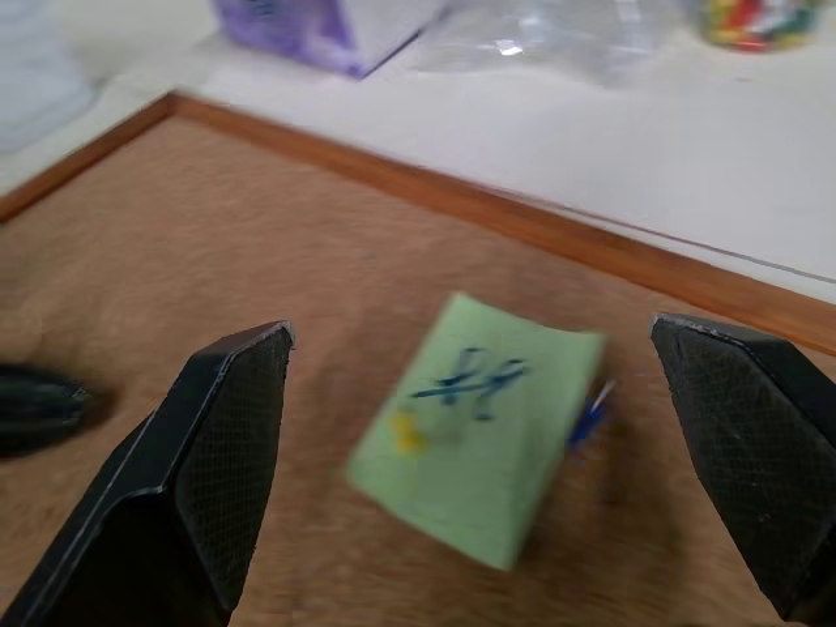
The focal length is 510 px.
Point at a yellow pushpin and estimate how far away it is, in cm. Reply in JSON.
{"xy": [410, 440], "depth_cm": 14.7}
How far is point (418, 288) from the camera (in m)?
0.19
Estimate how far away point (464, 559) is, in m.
0.13
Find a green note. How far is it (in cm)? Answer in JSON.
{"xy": [460, 453], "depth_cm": 14.3}
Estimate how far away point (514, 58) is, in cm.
30.1
